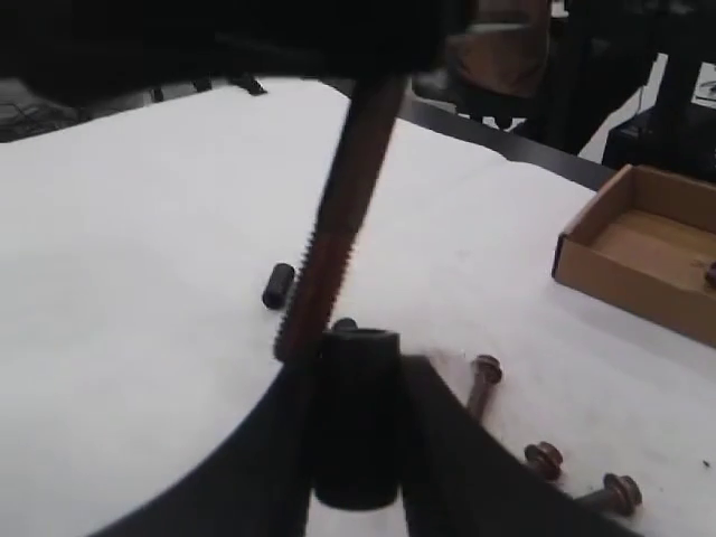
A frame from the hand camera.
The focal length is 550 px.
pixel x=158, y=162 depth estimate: 59.4 cm.
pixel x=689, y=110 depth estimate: 171.9 cm.
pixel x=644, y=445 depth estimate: 30.7 cm.
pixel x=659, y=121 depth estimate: 164.2 cm.
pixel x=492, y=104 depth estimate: 167.1 cm.
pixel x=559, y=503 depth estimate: 6.7 cm.
